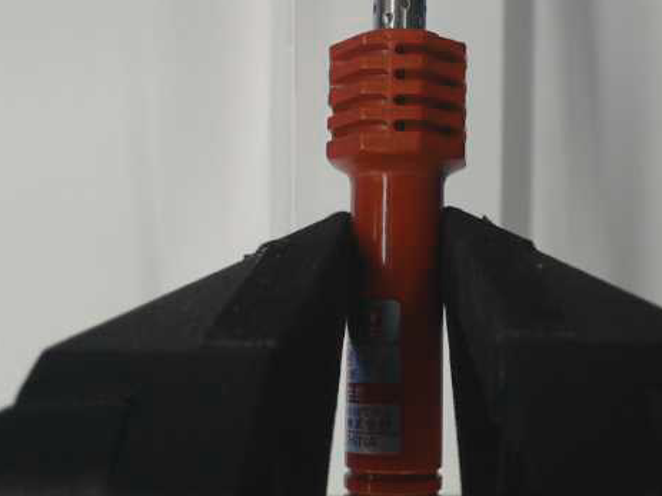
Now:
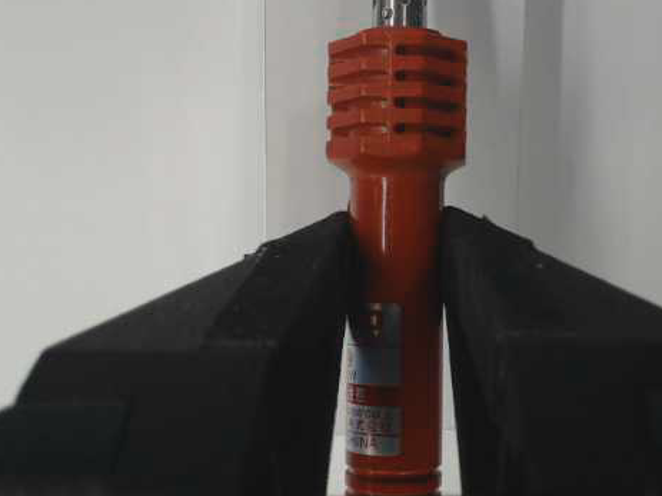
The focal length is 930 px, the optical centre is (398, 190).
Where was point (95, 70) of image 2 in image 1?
[155, 34]
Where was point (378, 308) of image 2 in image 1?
moved
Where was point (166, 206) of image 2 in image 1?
[211, 147]
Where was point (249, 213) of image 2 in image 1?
[280, 154]
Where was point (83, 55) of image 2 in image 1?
[145, 21]
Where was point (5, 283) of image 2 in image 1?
[75, 212]
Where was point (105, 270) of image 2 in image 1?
[159, 202]
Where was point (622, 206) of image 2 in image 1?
[592, 151]
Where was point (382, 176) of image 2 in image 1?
moved
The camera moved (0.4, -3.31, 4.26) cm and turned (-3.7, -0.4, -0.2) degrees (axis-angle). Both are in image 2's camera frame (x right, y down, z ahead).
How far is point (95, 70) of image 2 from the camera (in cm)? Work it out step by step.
Match in image 1: (155, 34)
Lens distortion: small
Corrected for the turn = (155, 34) rotated by (3.7, 0.4, 0.2) degrees = (159, -29)
Disparity in y = -29 - 70 = -99 px
Pixels from centre = -29 - 190 = -219 px
Depth = (focal length * move down - pixels from centre * move ahead) / disparity = (930 * (-3.31) - (-219) * 4.26) / (-99) = (-3078.3 - (-932.94)) / (-99) = -2145.36 / (-99) = 21.7 cm
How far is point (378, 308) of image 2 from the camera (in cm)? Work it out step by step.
Match in image 1: it moved, so can't triangulate
Estimated depth ~ 15.3 cm
